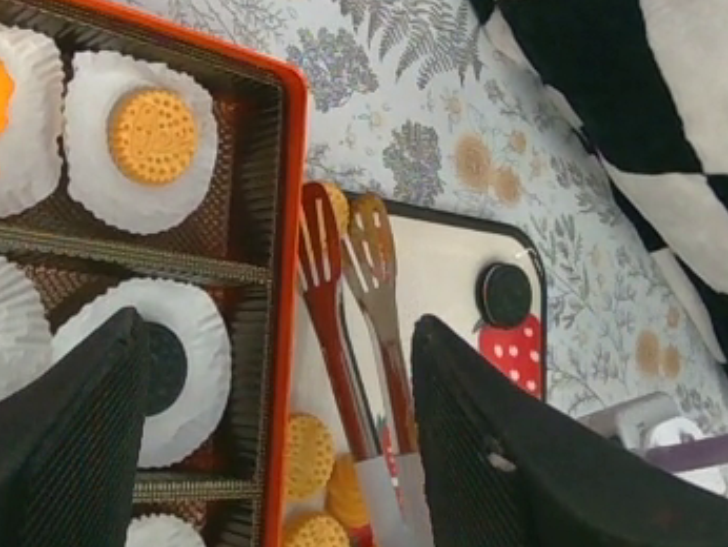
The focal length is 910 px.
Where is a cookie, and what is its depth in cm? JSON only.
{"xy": [150, 116], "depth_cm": 45.5}
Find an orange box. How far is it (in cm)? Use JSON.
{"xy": [226, 251], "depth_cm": 48.2}
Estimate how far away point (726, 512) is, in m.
0.07
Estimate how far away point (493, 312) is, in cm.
62.4
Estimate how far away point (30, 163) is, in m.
0.42
